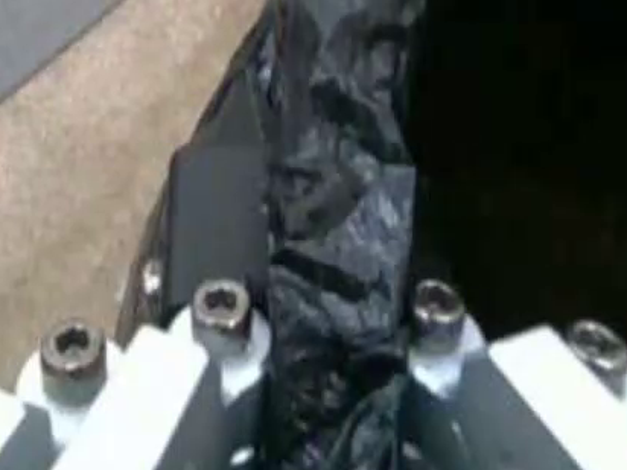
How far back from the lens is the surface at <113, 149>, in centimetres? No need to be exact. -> about 59 cm
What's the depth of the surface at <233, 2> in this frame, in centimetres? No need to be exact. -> about 70 cm
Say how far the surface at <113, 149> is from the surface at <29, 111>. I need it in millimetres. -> about 75 mm
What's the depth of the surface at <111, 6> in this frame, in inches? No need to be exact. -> about 25 in
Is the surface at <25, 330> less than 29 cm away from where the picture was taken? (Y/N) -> N
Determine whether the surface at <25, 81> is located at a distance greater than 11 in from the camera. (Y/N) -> Y
